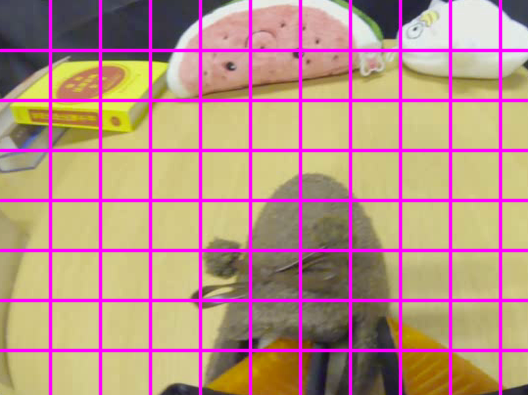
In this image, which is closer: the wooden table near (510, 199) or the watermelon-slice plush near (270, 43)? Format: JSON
{"answer": "wooden table"}
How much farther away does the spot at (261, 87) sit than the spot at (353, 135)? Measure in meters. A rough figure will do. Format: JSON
{"answer_m": 0.14}
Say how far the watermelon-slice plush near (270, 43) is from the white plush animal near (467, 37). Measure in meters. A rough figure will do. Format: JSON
{"answer_m": 0.25}
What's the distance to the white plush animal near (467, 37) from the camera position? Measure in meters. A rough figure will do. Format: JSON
{"answer_m": 0.28}
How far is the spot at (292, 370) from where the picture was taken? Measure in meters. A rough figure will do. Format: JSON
{"answer_m": 0.09}
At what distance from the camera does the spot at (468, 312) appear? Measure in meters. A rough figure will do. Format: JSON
{"answer_m": 0.15}
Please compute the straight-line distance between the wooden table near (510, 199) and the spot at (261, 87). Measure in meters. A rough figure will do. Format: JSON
{"answer_m": 0.38}
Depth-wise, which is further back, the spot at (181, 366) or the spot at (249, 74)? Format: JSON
{"answer": "spot at (249, 74)"}
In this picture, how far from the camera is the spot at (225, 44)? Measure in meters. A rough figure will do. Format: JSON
{"answer_m": 0.37}
